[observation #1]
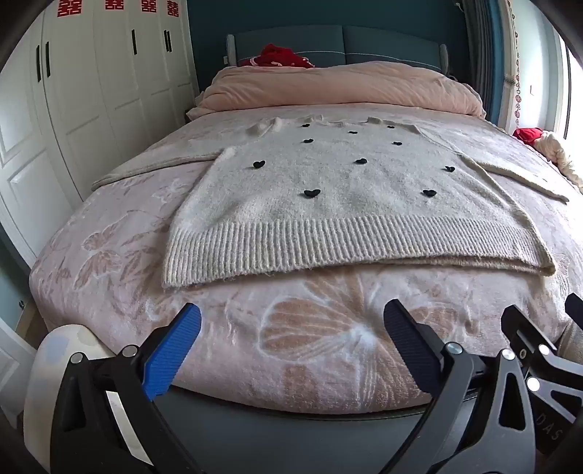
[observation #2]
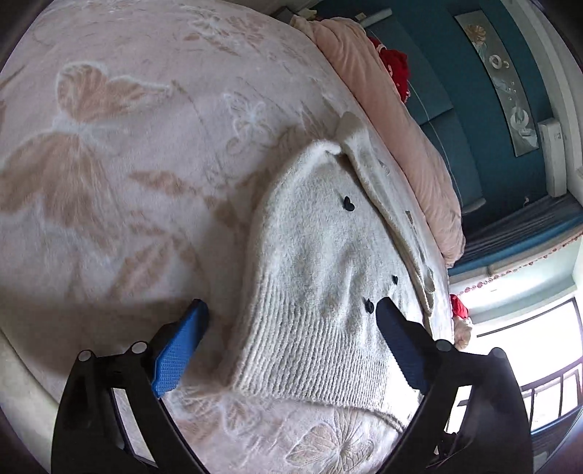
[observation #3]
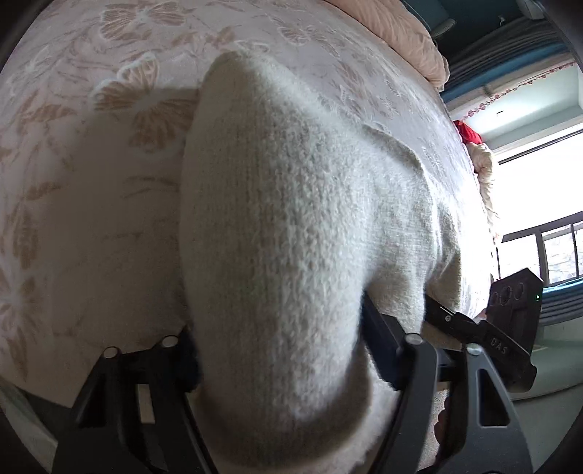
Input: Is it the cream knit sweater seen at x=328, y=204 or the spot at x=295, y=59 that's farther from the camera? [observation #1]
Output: the spot at x=295, y=59
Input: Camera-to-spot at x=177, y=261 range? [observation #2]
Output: 0.092 meters
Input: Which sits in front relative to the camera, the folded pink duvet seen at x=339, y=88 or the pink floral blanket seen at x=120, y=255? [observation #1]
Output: the pink floral blanket
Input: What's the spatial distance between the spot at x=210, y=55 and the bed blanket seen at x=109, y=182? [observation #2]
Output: 0.170 meters
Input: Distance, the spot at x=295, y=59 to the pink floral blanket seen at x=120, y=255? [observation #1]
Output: 1.440 meters
